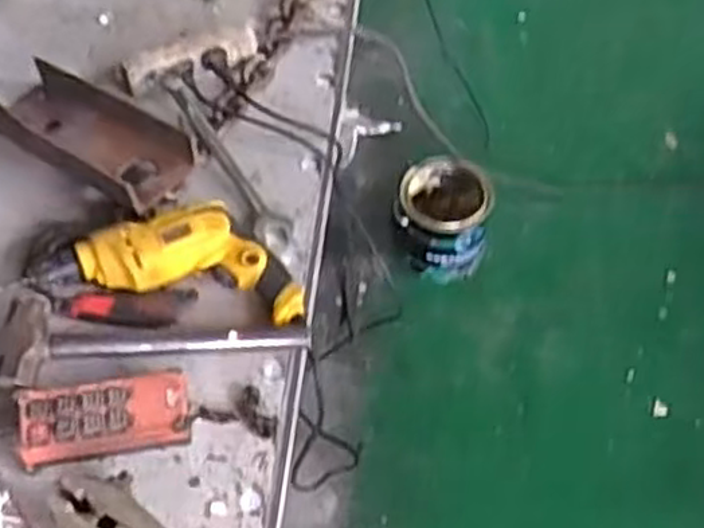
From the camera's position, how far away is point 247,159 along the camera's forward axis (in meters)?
1.153

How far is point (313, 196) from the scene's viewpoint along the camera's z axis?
1.131m

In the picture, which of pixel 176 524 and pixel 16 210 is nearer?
pixel 176 524

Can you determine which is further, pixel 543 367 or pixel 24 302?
pixel 543 367

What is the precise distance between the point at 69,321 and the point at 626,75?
1.431 m

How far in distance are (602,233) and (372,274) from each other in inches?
17.19

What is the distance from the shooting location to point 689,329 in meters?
1.619

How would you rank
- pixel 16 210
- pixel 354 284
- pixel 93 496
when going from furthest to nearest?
pixel 354 284 → pixel 16 210 → pixel 93 496

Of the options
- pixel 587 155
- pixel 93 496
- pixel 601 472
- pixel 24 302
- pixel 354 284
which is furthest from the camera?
pixel 587 155

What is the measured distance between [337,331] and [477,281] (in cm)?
26.4

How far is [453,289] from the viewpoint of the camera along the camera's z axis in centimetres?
169.2

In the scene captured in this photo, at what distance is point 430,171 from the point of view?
168.9 cm

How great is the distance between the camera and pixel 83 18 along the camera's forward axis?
1.308m

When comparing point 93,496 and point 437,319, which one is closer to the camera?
point 93,496

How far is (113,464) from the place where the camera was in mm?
923

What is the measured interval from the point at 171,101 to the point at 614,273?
0.892 meters

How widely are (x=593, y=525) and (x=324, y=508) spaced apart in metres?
0.397

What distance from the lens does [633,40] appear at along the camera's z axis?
210.4 cm

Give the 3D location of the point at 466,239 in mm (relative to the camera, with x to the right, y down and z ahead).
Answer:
(200, -42, 1650)

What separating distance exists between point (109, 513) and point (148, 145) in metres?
0.442

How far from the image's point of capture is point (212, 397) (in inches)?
37.81

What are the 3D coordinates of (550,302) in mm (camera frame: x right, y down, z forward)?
(343, 67, 1630)

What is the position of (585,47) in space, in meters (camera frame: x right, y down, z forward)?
(0.511, -0.473, 2.082)
